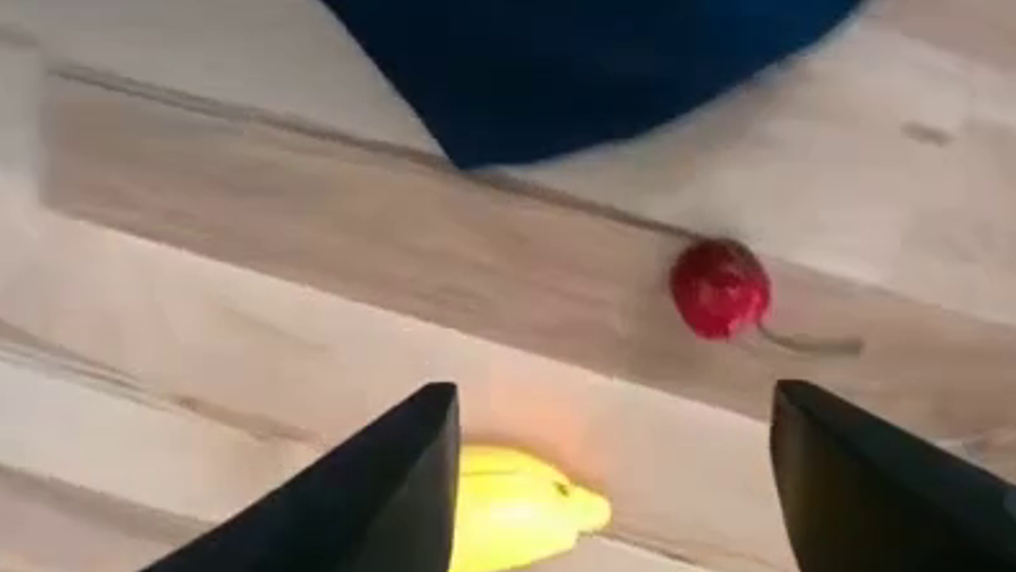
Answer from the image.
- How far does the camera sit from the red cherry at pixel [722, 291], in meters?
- Its depth is about 0.186 meters.
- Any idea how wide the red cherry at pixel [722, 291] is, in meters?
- About 0.023 meters across.
